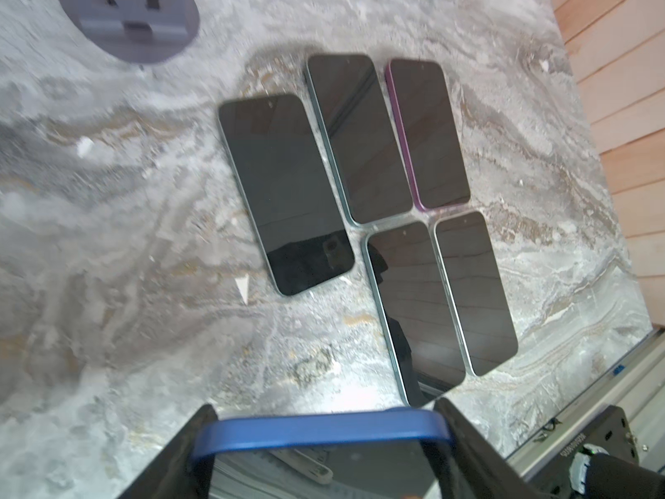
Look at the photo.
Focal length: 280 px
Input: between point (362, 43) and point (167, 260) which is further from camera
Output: point (362, 43)
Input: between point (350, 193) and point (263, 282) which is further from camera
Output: point (350, 193)
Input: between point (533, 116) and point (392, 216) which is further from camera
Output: point (533, 116)
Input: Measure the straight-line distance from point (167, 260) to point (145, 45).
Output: ~5.7 inches
